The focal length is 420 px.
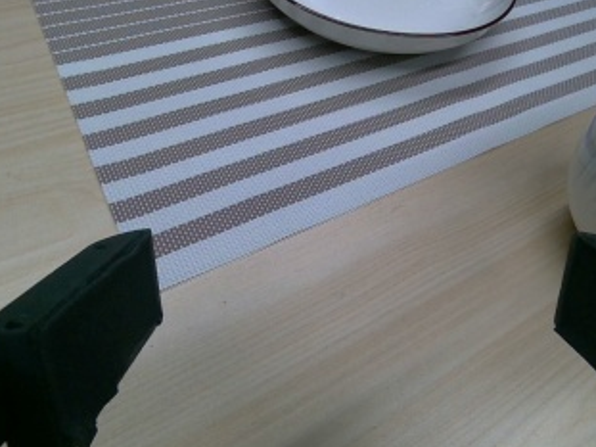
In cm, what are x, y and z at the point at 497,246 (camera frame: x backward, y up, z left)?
(-19.2, -1.1, -9.5)

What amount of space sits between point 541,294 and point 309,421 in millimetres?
117

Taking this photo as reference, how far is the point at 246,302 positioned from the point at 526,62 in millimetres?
251

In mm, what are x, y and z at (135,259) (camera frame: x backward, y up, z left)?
(-83, -7, 32)

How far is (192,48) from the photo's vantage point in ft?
0.824

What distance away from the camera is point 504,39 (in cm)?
28.9

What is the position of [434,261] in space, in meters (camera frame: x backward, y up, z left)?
(-0.185, -0.017, -0.062)

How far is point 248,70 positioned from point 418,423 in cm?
20.2

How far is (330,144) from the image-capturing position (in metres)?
0.218

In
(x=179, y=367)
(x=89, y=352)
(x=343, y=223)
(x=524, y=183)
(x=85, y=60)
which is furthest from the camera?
(x=85, y=60)

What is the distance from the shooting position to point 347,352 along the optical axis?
0.160 metres

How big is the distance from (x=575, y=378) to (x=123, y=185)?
0.690ft

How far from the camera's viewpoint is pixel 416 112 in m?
0.238

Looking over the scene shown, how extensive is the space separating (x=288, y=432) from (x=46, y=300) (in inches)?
4.17

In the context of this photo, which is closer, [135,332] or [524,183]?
[135,332]

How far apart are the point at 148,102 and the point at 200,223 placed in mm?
83

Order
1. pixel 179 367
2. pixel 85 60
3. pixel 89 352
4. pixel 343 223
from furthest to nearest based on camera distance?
1. pixel 85 60
2. pixel 343 223
3. pixel 179 367
4. pixel 89 352

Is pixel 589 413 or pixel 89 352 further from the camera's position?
pixel 589 413

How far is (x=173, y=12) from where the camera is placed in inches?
10.59

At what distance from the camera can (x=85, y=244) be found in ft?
0.581

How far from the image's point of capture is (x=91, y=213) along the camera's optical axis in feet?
0.607

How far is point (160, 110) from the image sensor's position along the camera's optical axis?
221 mm
